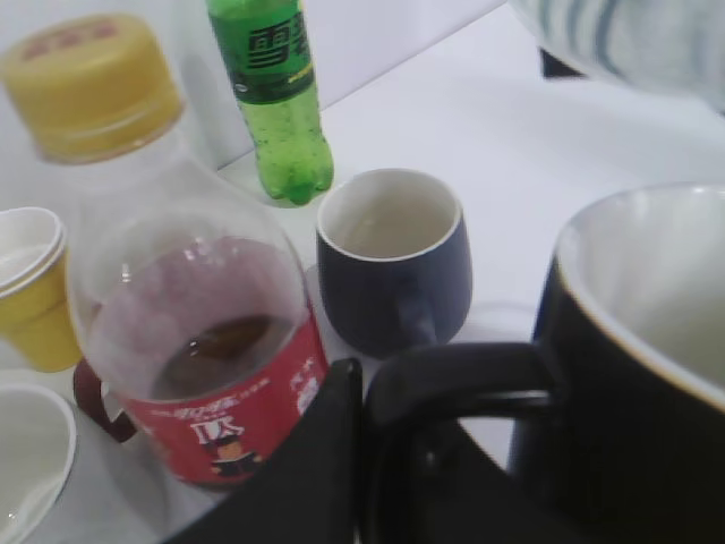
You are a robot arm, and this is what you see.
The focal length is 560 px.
which of pixel <463, 396> and the yellow paper cup at <28, 289> does the camera see from farther away The yellow paper cup at <28, 289>
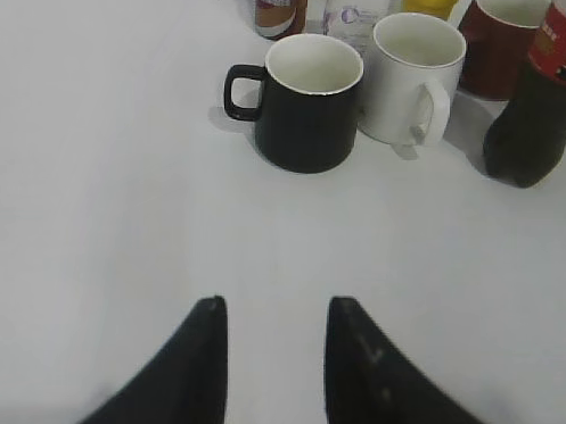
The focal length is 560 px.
which of pixel <503, 156> and pixel <436, 380> does the camera see from farther away Pixel <503, 156>
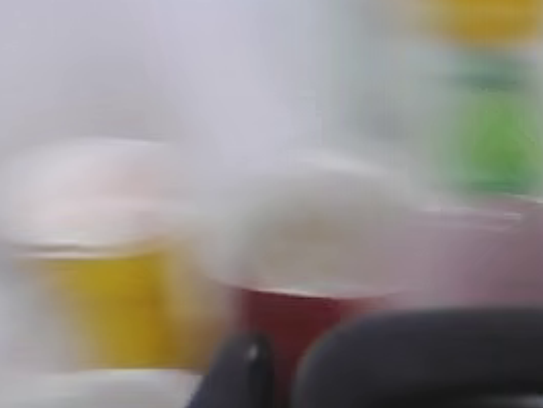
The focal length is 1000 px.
which of pixel <78, 165> and pixel <482, 132> does the camera see from farther away Pixel <482, 132>
